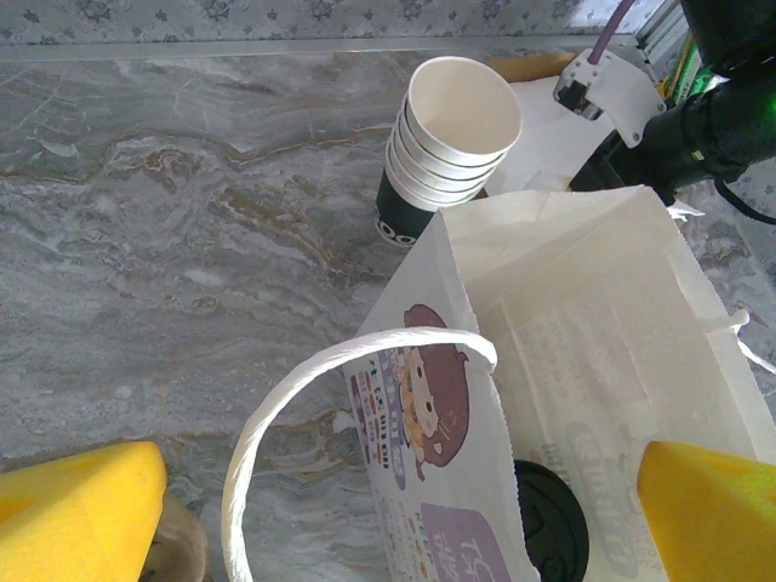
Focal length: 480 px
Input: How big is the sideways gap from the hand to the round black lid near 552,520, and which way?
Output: 9.5cm to the right
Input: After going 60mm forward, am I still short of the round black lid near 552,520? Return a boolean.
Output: true
